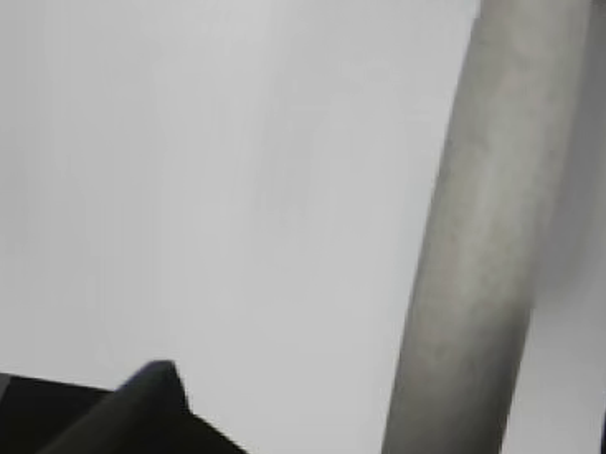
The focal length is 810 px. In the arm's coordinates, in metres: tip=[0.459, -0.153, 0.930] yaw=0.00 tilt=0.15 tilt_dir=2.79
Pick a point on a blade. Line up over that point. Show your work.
Blade: at (479, 251)
Going straight down, the gripper lands at: (400, 414)
Offset right in the image ~ 0.011 m
Offset up in the image ~ 0.027 m
Image right, in the arm's axes = (cos(yaw), sin(yaw)) = (cos(0.00), sin(0.00)) = (1.000, 0.000)
Image up, in the arm's axes = (-sin(yaw), cos(yaw)) = (0.000, 1.000)
Move = offset right * image right + offset up * image up = 0.011 * (1.000, 0.000) + 0.027 * (0.000, 1.000) = (0.011, 0.027) m
New position = tip + move = (0.459, -0.153) + (0.011, 0.027) = (0.470, -0.126) m
Distance to move = sqrt(0.011**2 + 0.027**2) = 0.029 m
Already lined up (within 0.02 m)? 0.029 >= 0.02, so no
